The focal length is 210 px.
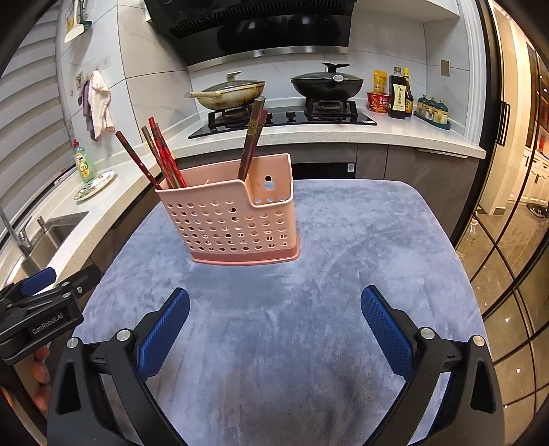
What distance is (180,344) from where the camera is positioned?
231 millimetres

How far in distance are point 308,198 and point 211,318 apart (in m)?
0.300

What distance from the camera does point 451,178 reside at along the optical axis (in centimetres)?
65.8

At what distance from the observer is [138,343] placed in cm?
6.3

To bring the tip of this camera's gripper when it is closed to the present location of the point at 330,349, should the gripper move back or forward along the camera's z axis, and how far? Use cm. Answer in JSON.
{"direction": "forward", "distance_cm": 7.9}

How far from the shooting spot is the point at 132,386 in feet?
0.136

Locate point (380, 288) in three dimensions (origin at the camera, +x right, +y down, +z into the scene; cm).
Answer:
(14.2, 7.8, 25.7)

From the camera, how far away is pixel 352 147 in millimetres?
656

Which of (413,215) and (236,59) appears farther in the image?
(236,59)

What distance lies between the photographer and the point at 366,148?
2.140 feet

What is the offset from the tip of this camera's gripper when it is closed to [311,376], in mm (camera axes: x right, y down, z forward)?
(37, 121, 59)

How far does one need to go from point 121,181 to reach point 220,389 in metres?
0.660

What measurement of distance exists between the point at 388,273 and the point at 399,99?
0.907 metres

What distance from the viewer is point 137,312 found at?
10.74 inches

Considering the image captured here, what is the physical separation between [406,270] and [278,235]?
20.0 centimetres

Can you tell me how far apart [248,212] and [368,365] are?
0.232 metres

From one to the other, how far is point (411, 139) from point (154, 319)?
81.7 centimetres

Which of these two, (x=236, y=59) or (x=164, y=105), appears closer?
(x=164, y=105)

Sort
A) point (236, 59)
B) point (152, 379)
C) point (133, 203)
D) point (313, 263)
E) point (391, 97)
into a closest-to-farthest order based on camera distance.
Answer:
point (152, 379) → point (313, 263) → point (133, 203) → point (391, 97) → point (236, 59)

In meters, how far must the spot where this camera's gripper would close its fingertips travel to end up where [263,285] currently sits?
0.169

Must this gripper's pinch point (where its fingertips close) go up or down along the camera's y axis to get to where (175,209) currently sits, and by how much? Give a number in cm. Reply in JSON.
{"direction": "up", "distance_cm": 6.5}

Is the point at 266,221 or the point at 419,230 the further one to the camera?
the point at 419,230

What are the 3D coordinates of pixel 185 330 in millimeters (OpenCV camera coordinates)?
(-123, 135, 248)

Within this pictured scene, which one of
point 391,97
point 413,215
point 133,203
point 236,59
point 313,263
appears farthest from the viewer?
point 236,59

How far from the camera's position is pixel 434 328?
19.3 cm

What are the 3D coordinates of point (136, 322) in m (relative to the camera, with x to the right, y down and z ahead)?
(-0.219, 0.144, 0.257)

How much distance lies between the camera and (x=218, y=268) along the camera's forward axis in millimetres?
327
